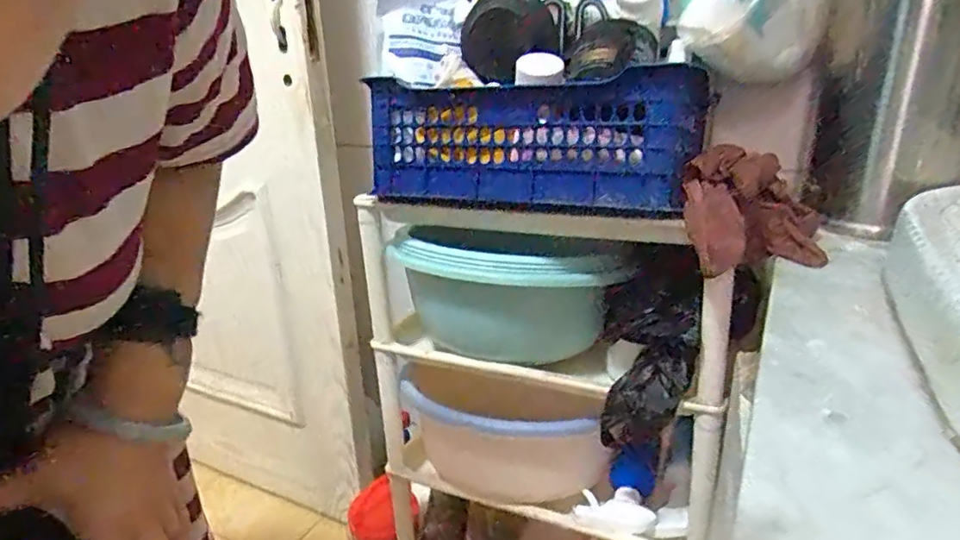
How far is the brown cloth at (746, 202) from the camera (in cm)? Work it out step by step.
Endpoints: (683, 215), (820, 216)
True size ~ 13.0 cm
Size in pixels = sqrt((820 - 683)**2 + (216 - 215)**2) = 137 px
Focal length ~ 590 px
Distance = focal length * true size / size in pixels = 590 * 13.0 / 137 = 56.0 cm
